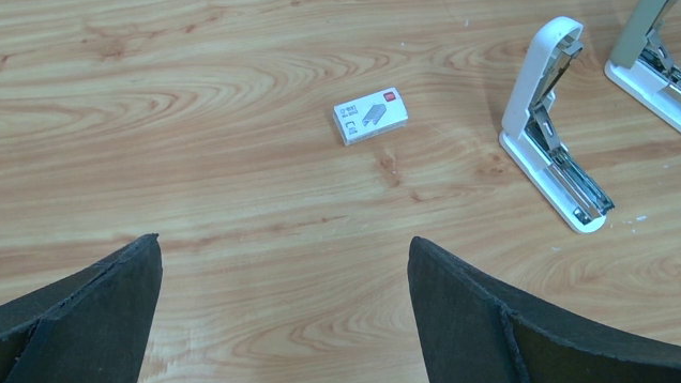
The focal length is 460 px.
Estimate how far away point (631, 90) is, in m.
0.396
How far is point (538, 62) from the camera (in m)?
0.303
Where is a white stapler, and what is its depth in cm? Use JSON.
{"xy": [533, 144], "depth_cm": 35.9}
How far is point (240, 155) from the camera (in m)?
0.376
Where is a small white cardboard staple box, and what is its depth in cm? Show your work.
Location: (372, 115)
Edge pixels: (338, 126), (403, 104)
Span in the image = sqrt((403 - 338)^2 + (126 - 104)^2) = 69 px
Real span: about 5.6 cm
Depth = focal length * real span / span in the image = 460 * 5.6 / 69 = 37.3 cm
